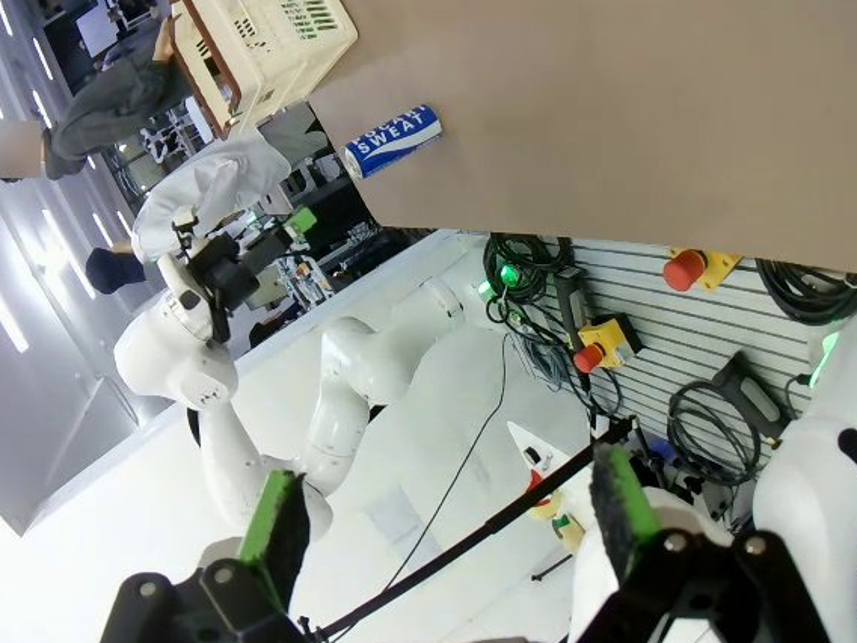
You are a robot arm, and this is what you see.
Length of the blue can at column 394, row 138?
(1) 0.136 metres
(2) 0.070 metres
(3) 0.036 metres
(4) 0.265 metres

(1) 0.136 metres

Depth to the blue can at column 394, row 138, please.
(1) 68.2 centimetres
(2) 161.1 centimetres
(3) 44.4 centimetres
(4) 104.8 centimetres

(1) 68.2 centimetres

